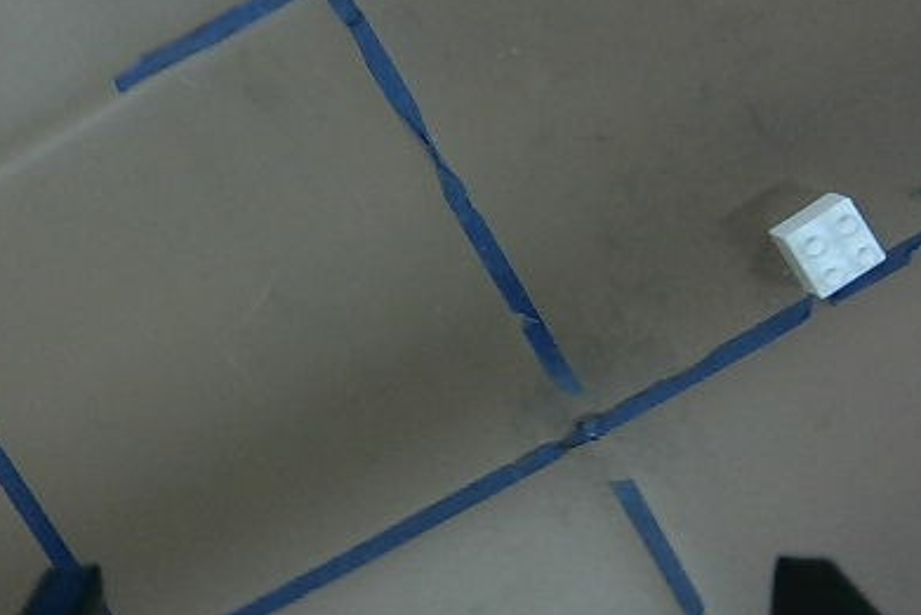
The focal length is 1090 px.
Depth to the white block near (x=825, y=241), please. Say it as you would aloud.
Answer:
Forty-six centimetres.
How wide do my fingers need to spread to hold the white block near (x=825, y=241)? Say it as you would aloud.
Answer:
Four centimetres.
